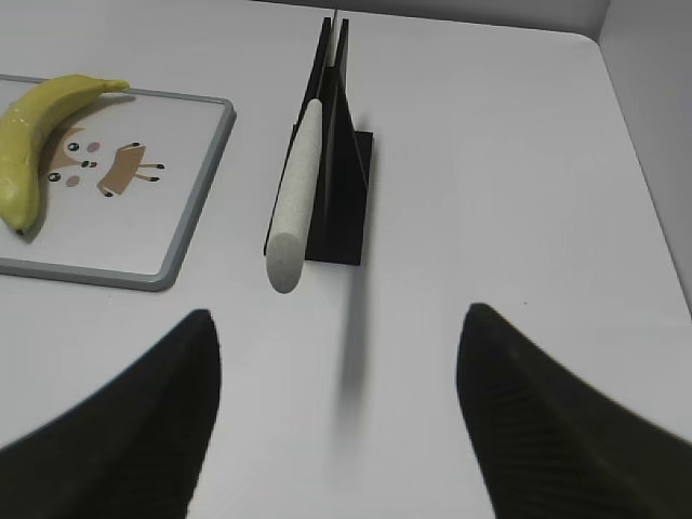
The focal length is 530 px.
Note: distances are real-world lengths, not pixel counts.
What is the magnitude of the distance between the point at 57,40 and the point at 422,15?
1.373 ft

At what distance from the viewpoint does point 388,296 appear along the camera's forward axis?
40.1 centimetres

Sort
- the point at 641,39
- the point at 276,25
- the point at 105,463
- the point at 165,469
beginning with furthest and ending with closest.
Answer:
the point at 276,25 → the point at 641,39 → the point at 165,469 → the point at 105,463

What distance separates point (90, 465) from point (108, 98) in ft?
1.690

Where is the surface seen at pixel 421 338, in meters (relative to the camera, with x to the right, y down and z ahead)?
(0.052, 0.071, 0.381)

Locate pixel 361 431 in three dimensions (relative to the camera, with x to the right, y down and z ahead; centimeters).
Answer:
(0.9, 12.2, 33.9)

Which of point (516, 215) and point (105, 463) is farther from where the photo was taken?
point (516, 215)

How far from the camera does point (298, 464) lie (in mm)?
325

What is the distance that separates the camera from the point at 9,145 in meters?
0.419

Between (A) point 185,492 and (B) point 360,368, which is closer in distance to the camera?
(A) point 185,492

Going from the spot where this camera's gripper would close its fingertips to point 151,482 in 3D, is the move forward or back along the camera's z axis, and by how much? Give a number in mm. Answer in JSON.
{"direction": "back", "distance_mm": 40}

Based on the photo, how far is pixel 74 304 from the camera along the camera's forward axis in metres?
0.383

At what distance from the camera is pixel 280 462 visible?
0.325 m

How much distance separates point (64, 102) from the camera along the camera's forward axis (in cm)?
47.4

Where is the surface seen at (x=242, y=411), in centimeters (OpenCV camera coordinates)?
(-6.8, 11.1, 34.2)

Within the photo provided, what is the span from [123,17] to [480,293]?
0.501 meters

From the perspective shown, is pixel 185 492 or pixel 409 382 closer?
pixel 185 492

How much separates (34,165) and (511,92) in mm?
455

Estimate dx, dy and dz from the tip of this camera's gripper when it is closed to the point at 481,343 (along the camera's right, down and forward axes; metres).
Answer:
(0.027, -0.005, -0.016)

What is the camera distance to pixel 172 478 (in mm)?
90

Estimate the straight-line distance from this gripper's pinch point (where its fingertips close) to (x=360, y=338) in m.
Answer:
0.262

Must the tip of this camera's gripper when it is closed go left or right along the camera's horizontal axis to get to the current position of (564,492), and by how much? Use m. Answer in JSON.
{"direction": "right", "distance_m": 0.030}

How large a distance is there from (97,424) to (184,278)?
339 mm

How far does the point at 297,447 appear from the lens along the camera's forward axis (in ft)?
1.086

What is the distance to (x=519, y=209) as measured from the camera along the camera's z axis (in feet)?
1.517

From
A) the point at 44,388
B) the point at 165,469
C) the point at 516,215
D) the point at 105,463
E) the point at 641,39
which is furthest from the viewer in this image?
the point at 641,39

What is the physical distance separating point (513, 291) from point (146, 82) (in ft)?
1.332
